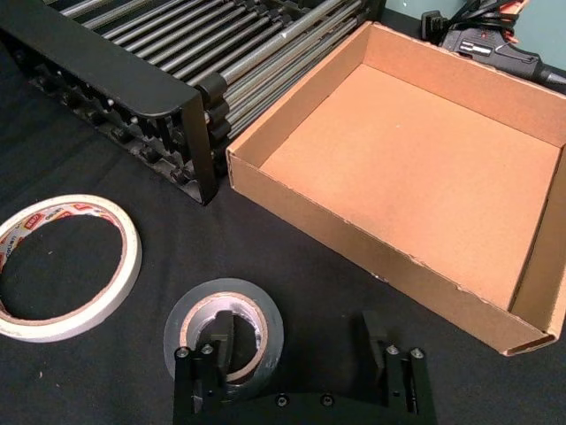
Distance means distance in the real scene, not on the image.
How far is the point at <261, 319> to the point at <208, 64>? A rough figure will do. It comes to 25cm.
From where this photo was taken, how far away is the point at <491, 120>? A rough figure will do. It's 30cm away.
How much farther from the viewer is the point at <208, 64> than the point at <443, 366>? A rough figure will do. 13cm more distance.
does the camera sit more than 53cm from the point at <484, 282>
Reply YES or NO. NO
How far does the point at <261, 319> lie from the point of view of this shot? A rough figure will do. It's 18cm away.
